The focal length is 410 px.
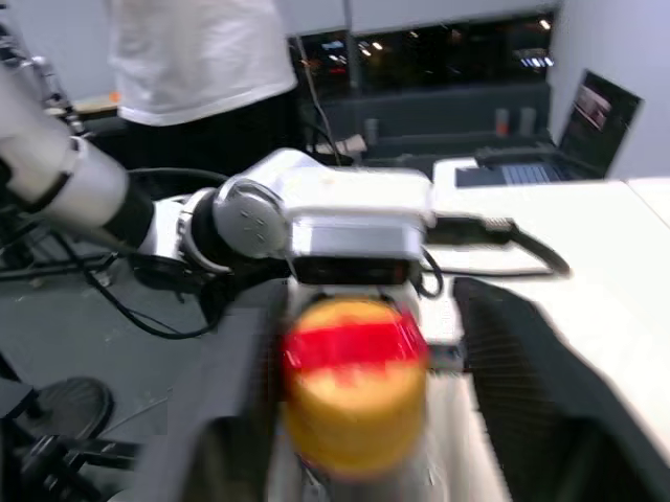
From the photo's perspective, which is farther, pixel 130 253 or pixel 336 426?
pixel 130 253

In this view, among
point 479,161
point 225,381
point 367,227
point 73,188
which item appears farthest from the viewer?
point 479,161

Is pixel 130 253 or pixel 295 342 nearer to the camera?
pixel 295 342

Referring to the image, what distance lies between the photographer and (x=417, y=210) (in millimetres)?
124

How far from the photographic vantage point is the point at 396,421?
3.22 inches

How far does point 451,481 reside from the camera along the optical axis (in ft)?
0.86

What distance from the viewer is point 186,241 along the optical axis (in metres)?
0.29

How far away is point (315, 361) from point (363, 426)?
16 millimetres

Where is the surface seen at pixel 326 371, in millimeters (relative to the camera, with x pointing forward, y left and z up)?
(82, 0, -26)

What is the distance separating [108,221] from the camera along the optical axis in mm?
300

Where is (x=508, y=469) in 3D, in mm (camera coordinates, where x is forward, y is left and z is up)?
(72, -32, -40)

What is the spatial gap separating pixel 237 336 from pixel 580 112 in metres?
1.08

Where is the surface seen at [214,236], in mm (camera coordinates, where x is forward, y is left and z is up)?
(284, 78, 5)

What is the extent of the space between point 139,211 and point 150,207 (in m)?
0.01

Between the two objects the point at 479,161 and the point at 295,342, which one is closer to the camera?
the point at 295,342

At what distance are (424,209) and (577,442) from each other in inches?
3.02

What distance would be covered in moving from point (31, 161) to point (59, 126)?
0.119ft

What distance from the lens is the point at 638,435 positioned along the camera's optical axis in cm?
5.7

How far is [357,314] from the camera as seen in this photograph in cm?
9.4

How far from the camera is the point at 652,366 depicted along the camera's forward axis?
1.030 ft

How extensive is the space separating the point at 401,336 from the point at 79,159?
0.911ft

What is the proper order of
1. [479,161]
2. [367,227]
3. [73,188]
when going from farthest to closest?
[479,161] > [73,188] > [367,227]

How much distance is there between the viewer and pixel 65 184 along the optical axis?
27.5 cm
